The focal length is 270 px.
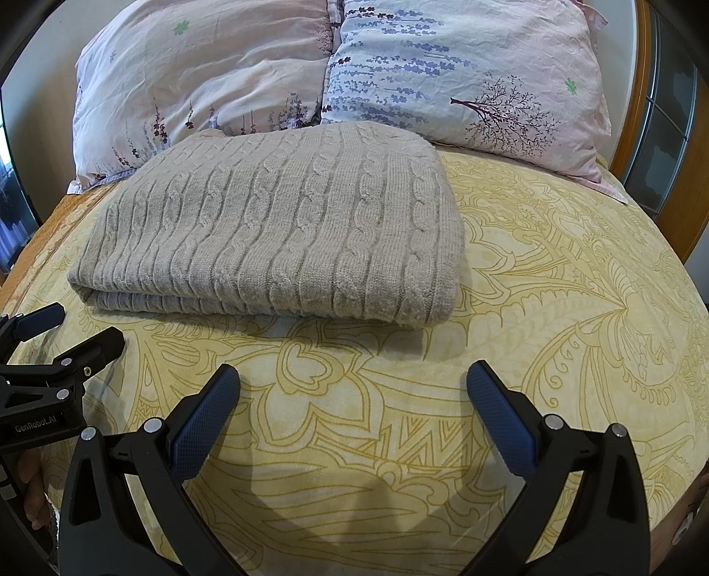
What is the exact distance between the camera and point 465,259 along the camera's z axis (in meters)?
0.161

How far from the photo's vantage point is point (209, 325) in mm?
130

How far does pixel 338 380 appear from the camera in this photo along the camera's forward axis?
111mm

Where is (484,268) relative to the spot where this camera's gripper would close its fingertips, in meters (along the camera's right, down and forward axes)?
(0.079, -0.049, 0.027)

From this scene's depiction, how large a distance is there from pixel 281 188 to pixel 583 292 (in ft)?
0.677

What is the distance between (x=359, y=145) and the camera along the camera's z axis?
0.167 metres

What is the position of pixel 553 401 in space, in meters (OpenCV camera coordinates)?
(0.095, 0.053, 0.097)

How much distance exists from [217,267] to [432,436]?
116mm

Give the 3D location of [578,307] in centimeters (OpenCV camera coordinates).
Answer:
(14.6, 1.2, 13.4)

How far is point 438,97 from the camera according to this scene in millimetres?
235

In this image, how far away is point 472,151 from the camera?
28.1 cm

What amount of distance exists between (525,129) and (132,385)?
0.413 metres

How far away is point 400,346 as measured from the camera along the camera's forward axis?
12.2cm

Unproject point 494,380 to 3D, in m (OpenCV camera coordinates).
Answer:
(0.052, 0.034, 0.088)

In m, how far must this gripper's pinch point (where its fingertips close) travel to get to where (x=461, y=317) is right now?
0.058

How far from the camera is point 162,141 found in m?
0.279

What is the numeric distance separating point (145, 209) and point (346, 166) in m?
0.126

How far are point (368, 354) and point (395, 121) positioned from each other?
0.862 feet

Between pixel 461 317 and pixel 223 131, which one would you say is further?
pixel 223 131

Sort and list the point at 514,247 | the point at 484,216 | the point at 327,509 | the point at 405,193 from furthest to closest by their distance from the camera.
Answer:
the point at 484,216 → the point at 514,247 → the point at 405,193 → the point at 327,509

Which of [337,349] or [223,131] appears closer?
[337,349]

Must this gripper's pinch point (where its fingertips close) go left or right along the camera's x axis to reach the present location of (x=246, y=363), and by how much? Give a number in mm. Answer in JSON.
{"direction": "left", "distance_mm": 51}

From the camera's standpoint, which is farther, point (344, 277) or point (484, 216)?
point (484, 216)

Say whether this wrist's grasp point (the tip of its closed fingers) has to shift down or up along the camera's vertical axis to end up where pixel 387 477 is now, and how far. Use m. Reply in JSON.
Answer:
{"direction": "down", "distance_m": 0.033}

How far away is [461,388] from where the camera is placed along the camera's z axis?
10.7 cm

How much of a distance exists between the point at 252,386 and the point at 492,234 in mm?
181

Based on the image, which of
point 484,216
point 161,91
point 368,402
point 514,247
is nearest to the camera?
point 368,402
